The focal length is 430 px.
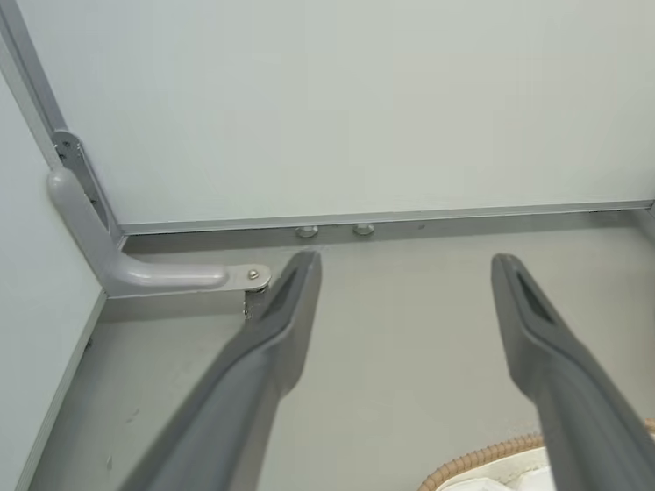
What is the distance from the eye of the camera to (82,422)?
1.811ft

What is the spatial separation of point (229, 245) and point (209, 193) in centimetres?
13.9

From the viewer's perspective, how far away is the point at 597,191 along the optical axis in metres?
0.694

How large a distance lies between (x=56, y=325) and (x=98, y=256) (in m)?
0.097

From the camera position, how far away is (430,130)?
60.5 cm

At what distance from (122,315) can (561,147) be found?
71.9cm

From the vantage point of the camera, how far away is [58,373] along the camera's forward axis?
0.487 metres

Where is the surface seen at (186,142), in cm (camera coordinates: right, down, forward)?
(-18.7, -13.9, 60.6)

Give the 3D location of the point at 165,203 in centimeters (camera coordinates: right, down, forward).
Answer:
(-23.6, -6.2, 67.2)

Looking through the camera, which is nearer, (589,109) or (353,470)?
(353,470)

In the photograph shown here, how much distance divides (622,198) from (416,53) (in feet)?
1.591

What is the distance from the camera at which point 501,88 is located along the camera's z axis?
56.7 cm

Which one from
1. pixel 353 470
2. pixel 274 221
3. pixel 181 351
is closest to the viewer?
pixel 353 470

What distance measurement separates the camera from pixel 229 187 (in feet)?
2.151

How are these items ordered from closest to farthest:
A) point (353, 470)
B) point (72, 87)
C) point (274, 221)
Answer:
point (353, 470)
point (72, 87)
point (274, 221)

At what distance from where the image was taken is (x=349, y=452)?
0.499 meters

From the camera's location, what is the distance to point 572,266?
0.698m

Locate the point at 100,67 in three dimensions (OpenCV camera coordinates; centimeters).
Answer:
(-26.5, -21.0, 53.8)

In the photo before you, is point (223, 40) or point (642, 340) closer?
point (223, 40)

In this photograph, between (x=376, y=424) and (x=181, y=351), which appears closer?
(x=376, y=424)

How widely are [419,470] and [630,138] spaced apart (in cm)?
60.1

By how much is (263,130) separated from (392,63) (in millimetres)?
194

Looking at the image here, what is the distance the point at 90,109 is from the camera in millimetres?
571
